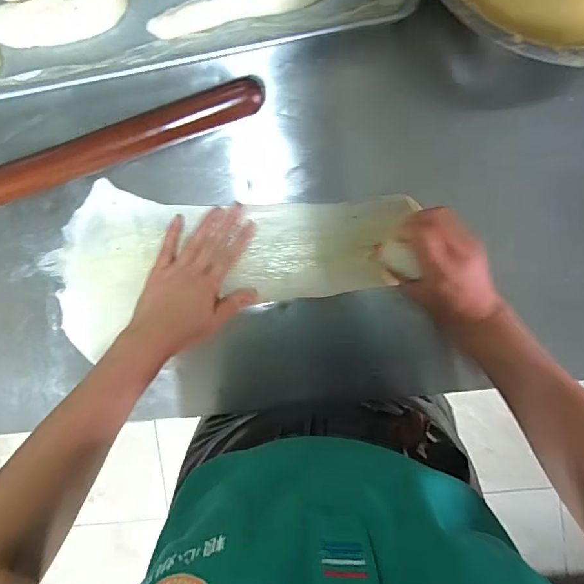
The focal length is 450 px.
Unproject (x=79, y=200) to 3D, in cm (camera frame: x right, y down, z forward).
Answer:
(-24.2, -10.6, 49.3)

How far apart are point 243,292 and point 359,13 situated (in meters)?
0.30

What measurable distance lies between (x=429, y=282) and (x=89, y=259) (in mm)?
368

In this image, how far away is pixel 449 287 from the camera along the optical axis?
1.290ft

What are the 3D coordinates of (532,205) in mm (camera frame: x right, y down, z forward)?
(297, -110, 557)

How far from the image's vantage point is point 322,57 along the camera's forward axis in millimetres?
742

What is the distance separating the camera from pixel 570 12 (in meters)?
0.41

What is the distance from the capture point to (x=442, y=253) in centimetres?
38.2

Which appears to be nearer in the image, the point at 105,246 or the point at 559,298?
the point at 105,246

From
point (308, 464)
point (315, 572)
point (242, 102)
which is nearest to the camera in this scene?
point (315, 572)

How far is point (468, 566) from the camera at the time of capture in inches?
8.66

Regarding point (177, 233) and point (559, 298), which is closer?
point (177, 233)

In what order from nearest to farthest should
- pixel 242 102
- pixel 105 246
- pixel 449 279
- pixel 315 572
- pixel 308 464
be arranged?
1. pixel 315 572
2. pixel 308 464
3. pixel 449 279
4. pixel 242 102
5. pixel 105 246

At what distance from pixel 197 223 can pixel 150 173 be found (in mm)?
78

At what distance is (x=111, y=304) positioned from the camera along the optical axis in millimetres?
505

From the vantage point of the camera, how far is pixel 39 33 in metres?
0.45

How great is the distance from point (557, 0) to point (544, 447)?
16.09 inches

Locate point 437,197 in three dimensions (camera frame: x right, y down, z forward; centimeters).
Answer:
(22.6, -15.0, 69.1)

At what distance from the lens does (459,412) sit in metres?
1.10

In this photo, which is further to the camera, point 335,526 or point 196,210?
point 196,210

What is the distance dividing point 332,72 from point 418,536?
725 millimetres

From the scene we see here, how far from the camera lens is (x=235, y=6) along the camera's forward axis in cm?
43.1

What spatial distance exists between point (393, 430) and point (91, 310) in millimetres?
349
